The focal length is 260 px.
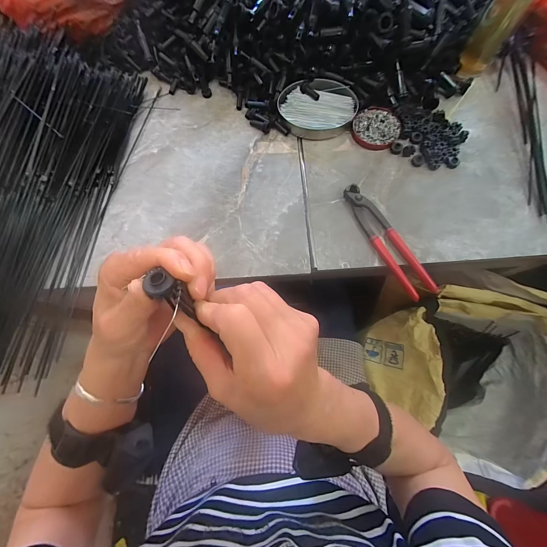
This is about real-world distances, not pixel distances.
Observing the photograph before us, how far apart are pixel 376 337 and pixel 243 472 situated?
1.294 ft

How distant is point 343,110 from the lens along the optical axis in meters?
0.455

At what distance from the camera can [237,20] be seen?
44.0cm

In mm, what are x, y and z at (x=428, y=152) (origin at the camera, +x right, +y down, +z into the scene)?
(257, -201, 439)

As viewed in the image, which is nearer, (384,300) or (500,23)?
(500,23)

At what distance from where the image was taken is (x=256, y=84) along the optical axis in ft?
1.547

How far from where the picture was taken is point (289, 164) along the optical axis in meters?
0.455

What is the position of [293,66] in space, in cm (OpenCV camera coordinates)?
(3.4, -35.9, 45.7)

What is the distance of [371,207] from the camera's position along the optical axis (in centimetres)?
41.8

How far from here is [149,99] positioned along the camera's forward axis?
0.490 m

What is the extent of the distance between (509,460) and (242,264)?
0.644 m

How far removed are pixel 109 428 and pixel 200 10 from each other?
2.114 feet

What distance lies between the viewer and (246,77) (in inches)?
18.57

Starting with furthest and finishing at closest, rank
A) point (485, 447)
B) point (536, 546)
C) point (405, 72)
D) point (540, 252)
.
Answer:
point (536, 546), point (485, 447), point (405, 72), point (540, 252)

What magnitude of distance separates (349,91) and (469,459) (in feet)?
2.293

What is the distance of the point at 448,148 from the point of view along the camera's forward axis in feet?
1.438

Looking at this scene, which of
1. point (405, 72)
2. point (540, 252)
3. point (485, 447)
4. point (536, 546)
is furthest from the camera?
point (536, 546)

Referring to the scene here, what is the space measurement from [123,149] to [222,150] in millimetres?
173

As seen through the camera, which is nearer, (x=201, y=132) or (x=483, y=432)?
(x=201, y=132)

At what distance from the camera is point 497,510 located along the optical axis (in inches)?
32.55

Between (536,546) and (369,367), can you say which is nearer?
(369,367)

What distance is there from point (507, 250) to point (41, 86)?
0.754 meters

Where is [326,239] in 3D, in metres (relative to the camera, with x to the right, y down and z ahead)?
(0.084, -0.054, 0.416)
